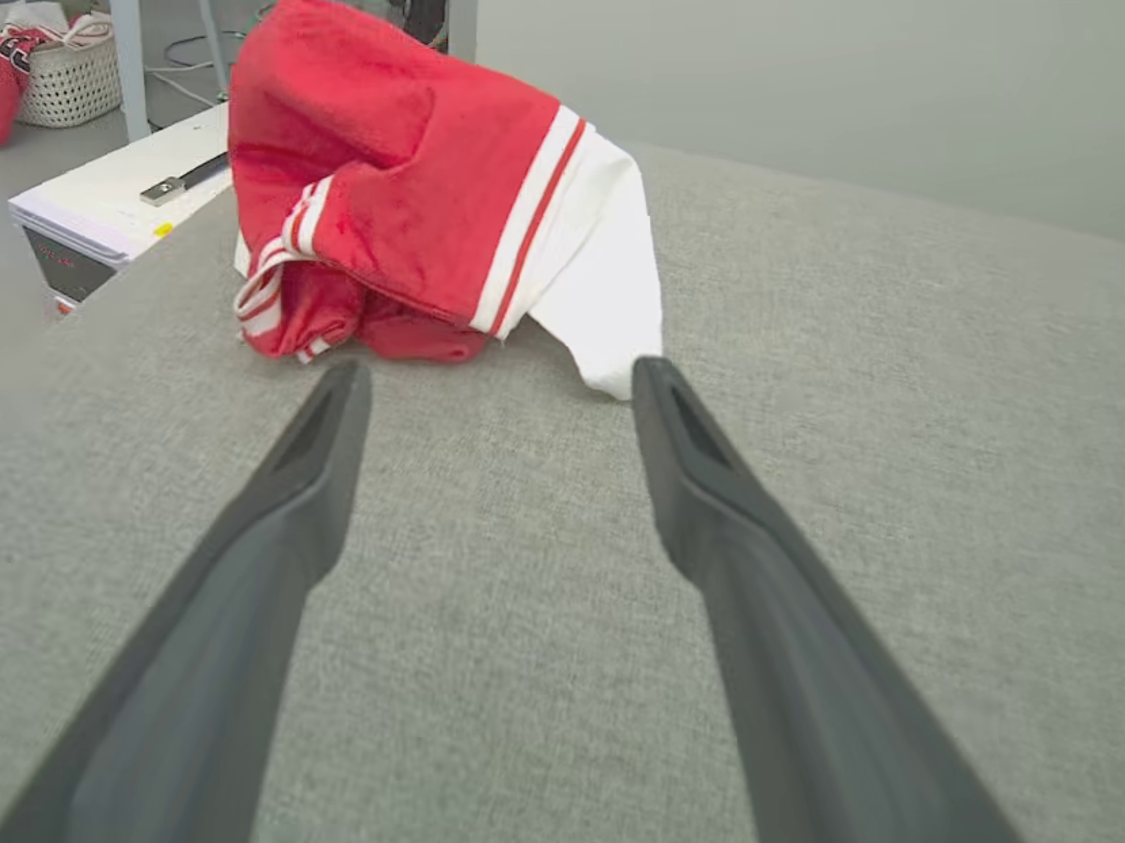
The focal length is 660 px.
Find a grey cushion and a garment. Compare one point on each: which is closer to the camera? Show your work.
Grey cushion: at (1027, 402), depth ≈ 24.7 cm
Garment: at (443, 202), depth ≈ 22.0 cm
Compare the depths: 22.0 < 24.7
Closer to the camera: garment
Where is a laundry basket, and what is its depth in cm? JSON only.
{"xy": [75, 83], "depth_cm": 111.0}
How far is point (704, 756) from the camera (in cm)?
16.3
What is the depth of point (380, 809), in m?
0.15
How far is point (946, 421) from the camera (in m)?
0.24
